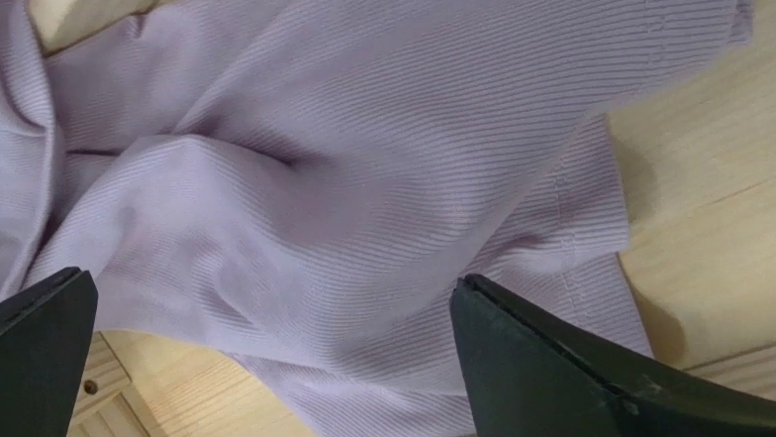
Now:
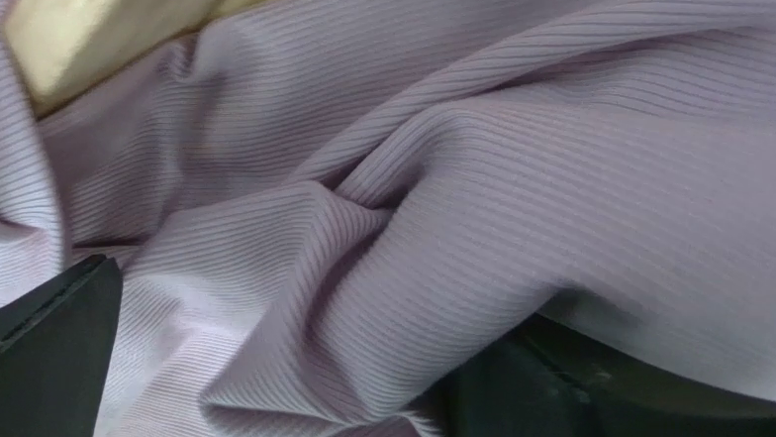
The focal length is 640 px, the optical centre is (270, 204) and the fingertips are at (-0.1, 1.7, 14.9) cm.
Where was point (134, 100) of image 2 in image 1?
[105, 52]
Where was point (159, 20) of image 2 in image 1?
[117, 2]
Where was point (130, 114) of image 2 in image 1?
[103, 62]
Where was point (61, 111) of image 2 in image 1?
[59, 53]
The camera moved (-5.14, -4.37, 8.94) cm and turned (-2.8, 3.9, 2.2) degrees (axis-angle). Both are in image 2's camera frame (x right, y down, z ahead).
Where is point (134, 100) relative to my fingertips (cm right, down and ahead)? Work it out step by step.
Same point in image 1: (105, 52)
Lens distortion: small
With the camera's turn undone = (105, 52) rotated by (2.8, -3.9, -2.2) degrees = (49, 23)
Shift in x = 49 - 134 = -85 px
Pixels from centre = 49 - 270 = -221 px
Depth = (focal length * move right - pixels from centre * move ahead) / shift = (640 * (-5.14) - (-221) * 8.94) / (-85) = (-3289.6 - (-1975.74)) / (-85) = -1313.86 / (-85) = 15.5 cm
Right of the camera = (x - centre x) * depth / focal length = (134 - 270) * 15.5 / 640 = -3.3 cm
Down from the camera = (y - centre y) * depth / focal length = (100 - 204) * 15.5 / 640 = -2.5 cm
From the fingertips = (right, down, depth) - fingertips = (-3.3, -2.5, 15.5) - (-0.1, 1.7, 14.9) = (-3.2, -4.2, 0.6) cm
Is that point where the fingertips would close? no
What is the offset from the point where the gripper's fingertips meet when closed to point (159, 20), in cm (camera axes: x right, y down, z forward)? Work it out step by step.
Same point in image 1: (117, 2)
Lens distortion: small
With the camera's turn undone = (117, 2) rotated by (2.8, -3.9, -2.2) degrees = (58, -30)
Shift in x = 58 - 159 = -101 px
Pixels from centre = 58 - 270 = -212 px
Depth = (focal length * move right - pixels from centre * move ahead) / shift = (640 * (-5.14) - (-212) * 8.94) / (-101) = (-3289.6 - (-1895.28)) / (-101) = -1394.32 / (-101) = 13.8 cm
Right of the camera = (x - centre x) * depth / focal length = (159 - 270) * 13.8 / 640 = -2.4 cm
Down from the camera = (y - centre y) * depth / focal length = (20 - 204) * 13.8 / 640 = -4.0 cm
From the fingertips = (right, down, depth) - fingertips = (-2.4, -4.0, 13.8) - (-0.1, 1.7, 14.9) = (-2.3, -5.7, -1.1) cm
Is that point where the fingertips would close? no
